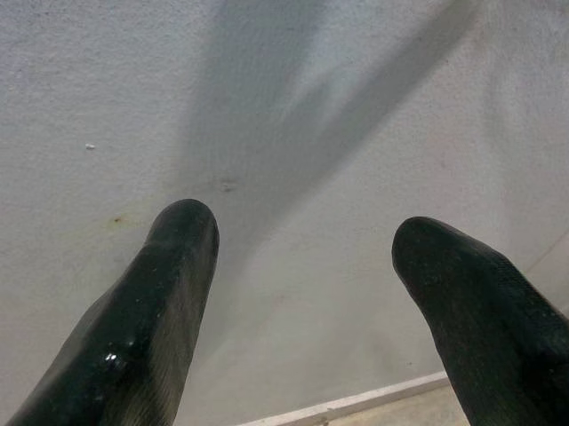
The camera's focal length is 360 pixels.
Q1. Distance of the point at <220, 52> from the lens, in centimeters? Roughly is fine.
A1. The point at <220, 52> sits about 19 cm away.

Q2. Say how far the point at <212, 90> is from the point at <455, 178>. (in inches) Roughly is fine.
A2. My estimate is 9 in.

